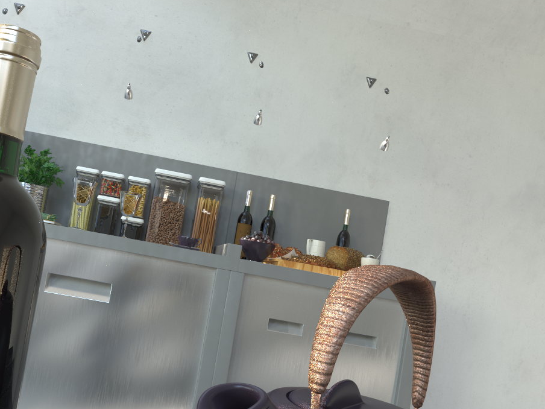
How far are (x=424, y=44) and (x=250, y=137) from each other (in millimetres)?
1017

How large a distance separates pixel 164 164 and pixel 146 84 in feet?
1.30

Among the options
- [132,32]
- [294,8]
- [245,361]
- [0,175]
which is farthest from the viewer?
[294,8]

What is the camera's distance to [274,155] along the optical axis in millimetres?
2630

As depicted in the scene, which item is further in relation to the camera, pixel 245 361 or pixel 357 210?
pixel 357 210

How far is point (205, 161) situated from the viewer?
256 cm

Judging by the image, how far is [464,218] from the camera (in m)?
2.79

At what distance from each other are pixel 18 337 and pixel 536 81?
311 centimetres

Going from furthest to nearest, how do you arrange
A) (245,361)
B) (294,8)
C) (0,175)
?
(294,8) > (245,361) > (0,175)

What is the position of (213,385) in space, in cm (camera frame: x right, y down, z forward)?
(-22, 67, 190)

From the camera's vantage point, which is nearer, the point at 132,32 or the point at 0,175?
the point at 0,175

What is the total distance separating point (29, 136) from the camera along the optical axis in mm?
2387

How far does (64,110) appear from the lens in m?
2.44

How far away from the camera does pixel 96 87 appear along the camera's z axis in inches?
97.9

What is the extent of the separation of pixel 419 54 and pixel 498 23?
0.40m

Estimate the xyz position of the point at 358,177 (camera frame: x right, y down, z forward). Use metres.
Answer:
(0.42, -0.13, 2.70)

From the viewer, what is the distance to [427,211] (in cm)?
276

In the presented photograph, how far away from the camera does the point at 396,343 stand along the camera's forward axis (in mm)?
2085

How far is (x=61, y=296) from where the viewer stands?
1844 mm

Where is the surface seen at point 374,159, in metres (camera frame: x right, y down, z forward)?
(0.50, -0.22, 2.73)

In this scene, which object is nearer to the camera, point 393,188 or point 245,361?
point 245,361

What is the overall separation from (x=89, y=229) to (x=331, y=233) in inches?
45.8

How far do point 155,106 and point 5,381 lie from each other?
2324 millimetres
